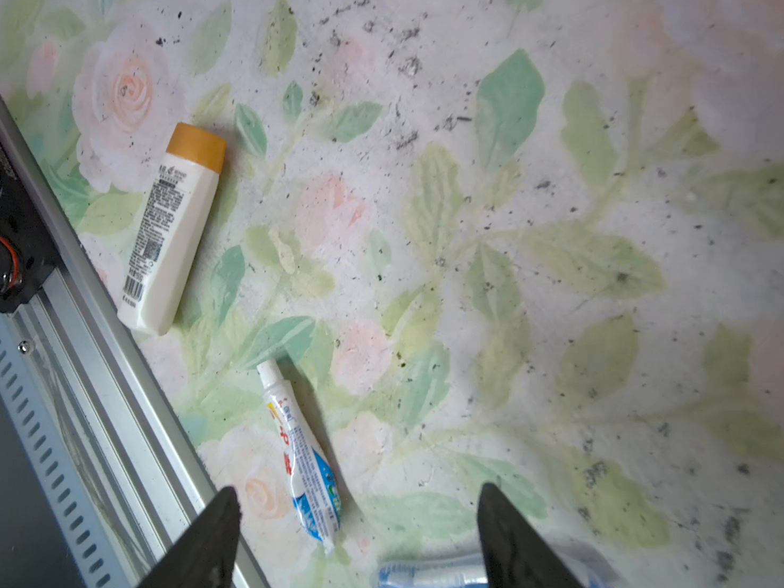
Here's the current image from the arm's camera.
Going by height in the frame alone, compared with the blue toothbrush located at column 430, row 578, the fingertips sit higher.
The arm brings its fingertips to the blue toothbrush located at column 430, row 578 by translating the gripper 36 millimeters to the right, 108 millimeters down and 38 millimeters forward.
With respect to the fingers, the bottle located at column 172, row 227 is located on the left.
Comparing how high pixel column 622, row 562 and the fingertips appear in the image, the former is lower.
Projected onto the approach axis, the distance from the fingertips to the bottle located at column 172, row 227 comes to 139 millimeters.
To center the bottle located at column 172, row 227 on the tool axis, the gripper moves 108 millimeters to the left and 28 millimeters up.
